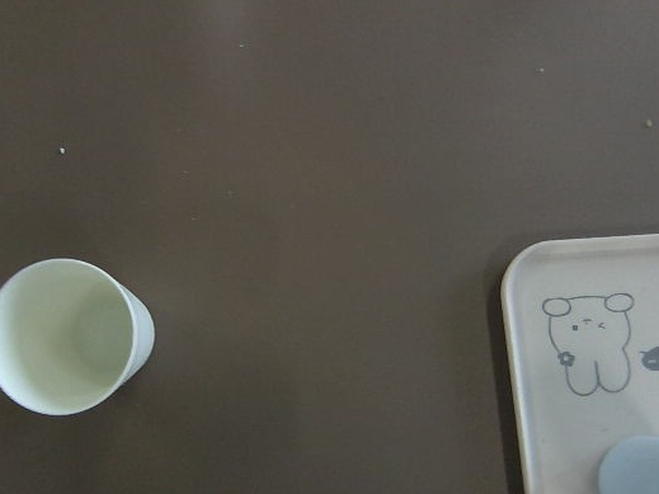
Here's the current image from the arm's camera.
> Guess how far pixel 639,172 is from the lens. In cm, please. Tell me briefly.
40.6 cm.
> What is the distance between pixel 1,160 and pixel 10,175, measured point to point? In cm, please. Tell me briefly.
Best guess: 1.2 cm.
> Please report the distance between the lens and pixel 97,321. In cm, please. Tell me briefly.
About 36.7 cm.
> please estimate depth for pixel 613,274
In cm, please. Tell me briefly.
Depth: 39.3 cm.
